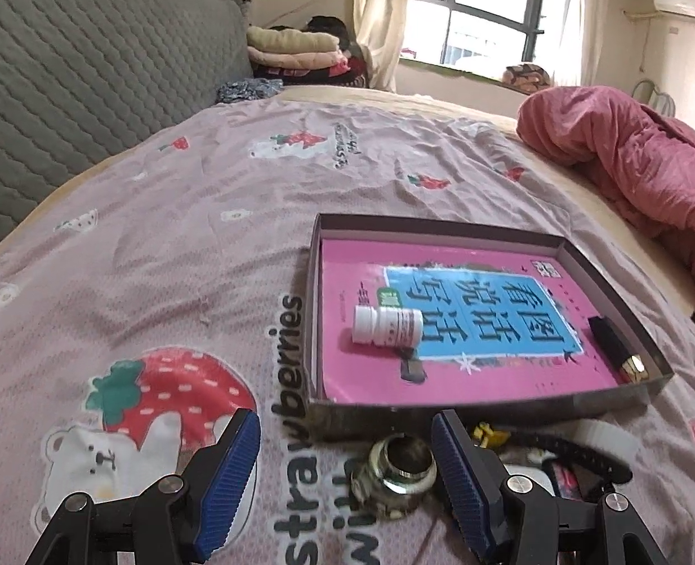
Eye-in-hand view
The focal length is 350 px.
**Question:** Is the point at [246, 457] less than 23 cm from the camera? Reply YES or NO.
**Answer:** YES.

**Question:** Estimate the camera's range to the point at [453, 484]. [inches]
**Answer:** 3.3

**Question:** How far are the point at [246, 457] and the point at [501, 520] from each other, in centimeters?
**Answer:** 7.7

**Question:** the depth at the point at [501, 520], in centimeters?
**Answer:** 6.0

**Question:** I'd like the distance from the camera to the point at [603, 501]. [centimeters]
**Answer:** 5.5

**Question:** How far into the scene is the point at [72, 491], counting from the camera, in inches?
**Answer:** 4.8

